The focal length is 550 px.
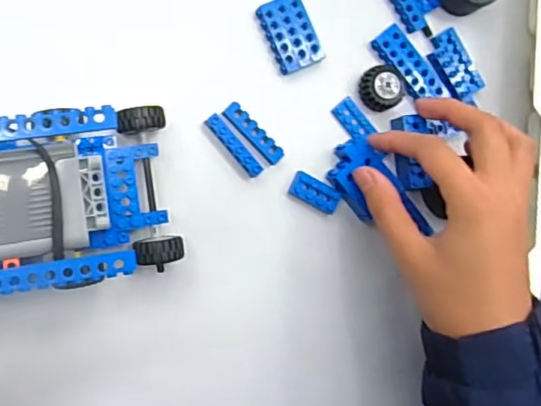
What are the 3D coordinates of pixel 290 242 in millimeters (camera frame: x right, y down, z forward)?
(11, 24, 364)

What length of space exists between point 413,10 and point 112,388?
12.37 inches

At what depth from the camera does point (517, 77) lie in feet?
1.340

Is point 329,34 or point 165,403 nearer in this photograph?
point 165,403

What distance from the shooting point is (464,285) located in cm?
31.1

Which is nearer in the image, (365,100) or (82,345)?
(82,345)

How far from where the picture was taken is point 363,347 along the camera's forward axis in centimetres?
38.2

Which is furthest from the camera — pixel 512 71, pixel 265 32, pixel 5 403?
pixel 512 71

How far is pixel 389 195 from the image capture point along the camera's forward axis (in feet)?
1.121

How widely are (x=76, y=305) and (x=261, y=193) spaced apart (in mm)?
135

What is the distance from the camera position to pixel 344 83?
377mm

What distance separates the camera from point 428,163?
330 millimetres

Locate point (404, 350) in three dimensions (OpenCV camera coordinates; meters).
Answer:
(0.086, 0.096, 0.391)

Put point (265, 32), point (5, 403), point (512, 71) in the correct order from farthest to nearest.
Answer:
1. point (512, 71)
2. point (265, 32)
3. point (5, 403)

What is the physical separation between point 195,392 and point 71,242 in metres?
0.132

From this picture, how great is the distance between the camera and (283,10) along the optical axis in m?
0.355

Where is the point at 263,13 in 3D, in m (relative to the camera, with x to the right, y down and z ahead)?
(-0.005, -0.123, 0.351)

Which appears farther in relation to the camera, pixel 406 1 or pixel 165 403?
pixel 406 1

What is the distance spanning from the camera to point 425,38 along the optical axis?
396mm

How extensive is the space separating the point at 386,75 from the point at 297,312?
0.542ft

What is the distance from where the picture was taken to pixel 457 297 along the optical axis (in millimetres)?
312

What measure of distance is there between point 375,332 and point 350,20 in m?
0.210
